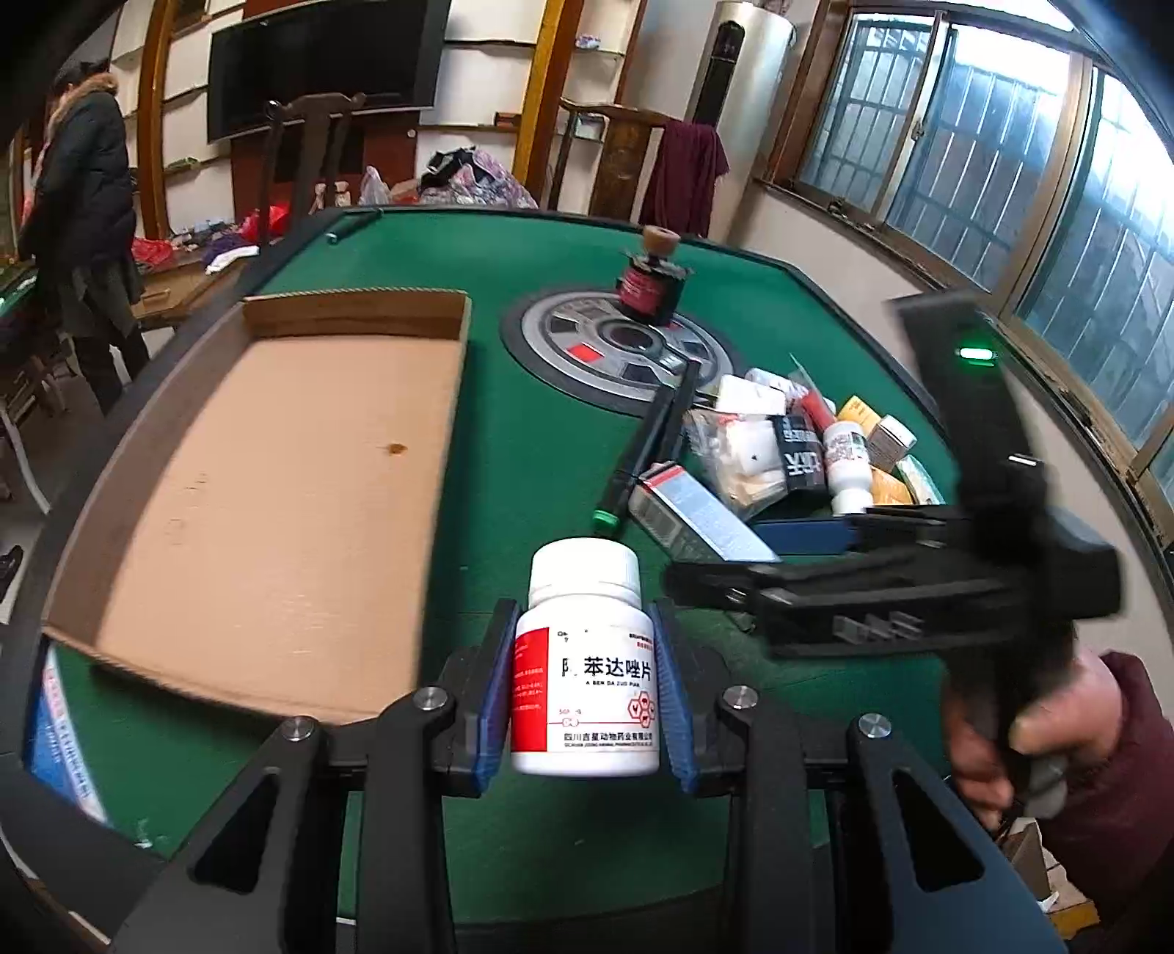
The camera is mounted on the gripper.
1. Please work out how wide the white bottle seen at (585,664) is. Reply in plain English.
Best guess: 1.3 inches.
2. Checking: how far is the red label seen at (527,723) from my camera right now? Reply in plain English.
Estimated at 3.5 inches.
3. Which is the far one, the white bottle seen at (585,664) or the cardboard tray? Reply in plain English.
It would be the cardboard tray.
